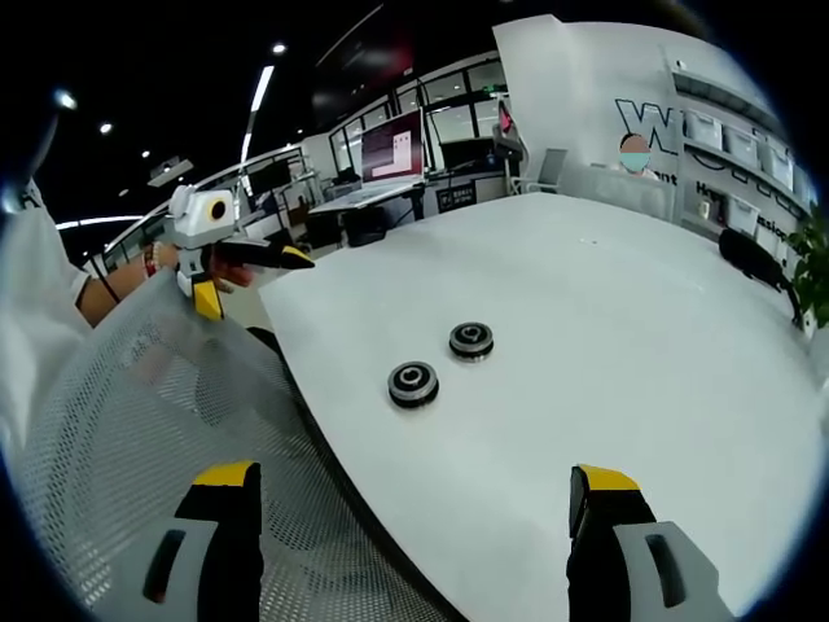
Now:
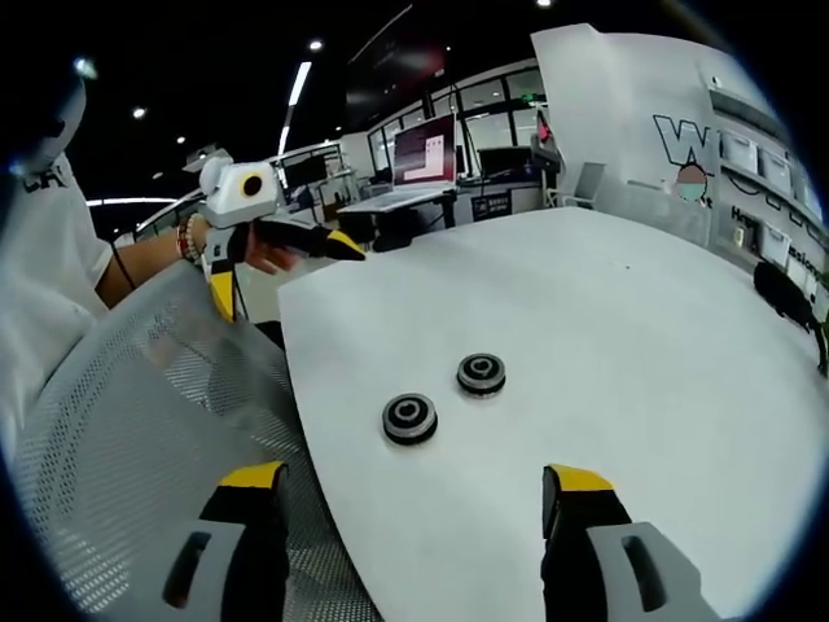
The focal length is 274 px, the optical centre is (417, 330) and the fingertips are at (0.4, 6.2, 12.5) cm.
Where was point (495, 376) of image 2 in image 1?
[484, 340]
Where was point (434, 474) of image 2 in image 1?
[440, 436]
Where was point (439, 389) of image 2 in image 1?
[435, 355]
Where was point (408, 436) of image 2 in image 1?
[413, 398]
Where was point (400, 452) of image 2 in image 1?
[407, 416]
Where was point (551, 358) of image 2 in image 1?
[531, 324]
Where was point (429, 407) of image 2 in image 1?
[430, 372]
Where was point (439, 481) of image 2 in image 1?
[446, 442]
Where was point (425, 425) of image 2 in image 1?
[428, 388]
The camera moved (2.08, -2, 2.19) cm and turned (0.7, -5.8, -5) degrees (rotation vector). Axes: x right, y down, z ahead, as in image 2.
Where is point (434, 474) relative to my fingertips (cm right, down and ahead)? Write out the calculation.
In image 1: (440, 436)
Lens distortion: too large to triangulate
Estimated depth: about 17.7 cm
Right of the camera: about 1.2 cm
Down from the camera: about 10.4 cm
Offset = (right, down, depth) - fingertips = (1.2, 10.4, 17.7) - (0.4, 6.2, 12.5) = (0.8, 4.2, 5.2) cm
Would closing now pinch that exact spot? no
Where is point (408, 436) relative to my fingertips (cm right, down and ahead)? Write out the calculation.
In image 1: (413, 398)
Lens distortion: too large to triangulate
Estimated depth: about 19.2 cm
Right of the camera: about -0.6 cm
Down from the camera: about 7.8 cm
Offset = (right, down, depth) - fingertips = (-0.6, 7.8, 19.2) - (0.4, 6.2, 12.5) = (-1.0, 1.6, 6.7) cm
Would closing now pinch that exact spot? no
